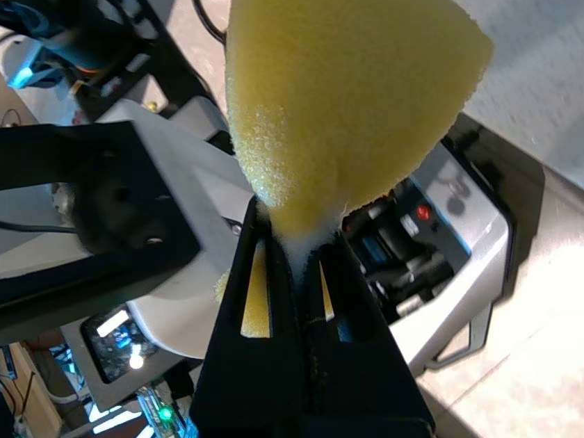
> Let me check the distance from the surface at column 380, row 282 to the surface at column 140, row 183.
About 88.4 cm
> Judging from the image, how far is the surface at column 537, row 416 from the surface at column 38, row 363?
About 157.7 cm
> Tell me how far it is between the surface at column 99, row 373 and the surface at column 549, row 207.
About 100.4 cm
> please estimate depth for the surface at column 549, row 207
About 106.6 cm
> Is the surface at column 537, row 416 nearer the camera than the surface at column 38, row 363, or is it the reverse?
The surface at column 537, row 416
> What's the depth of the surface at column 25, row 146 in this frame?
About 20.8 cm
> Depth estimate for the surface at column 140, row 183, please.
About 23.1 cm
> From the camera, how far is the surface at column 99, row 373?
About 46.0 cm
